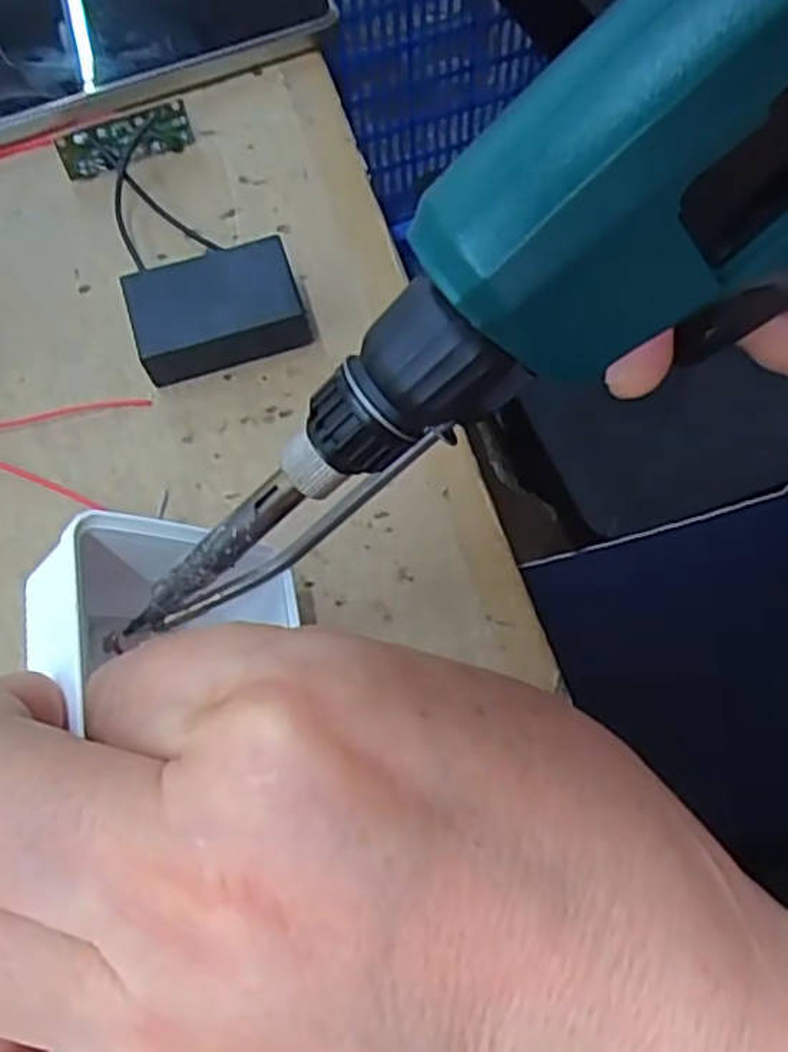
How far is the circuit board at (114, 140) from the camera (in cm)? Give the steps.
Opposite edges: (61, 161), (189, 122)
Actual size ~ 4.5 cm
Size in pixels = sqrt((189 - 61)**2 + (161 - 122)**2) = 134 px
Focal length ~ 820 px
Distance = focal length * actual size / size in pixels = 820 * 4.5 / 134 = 27.5 cm
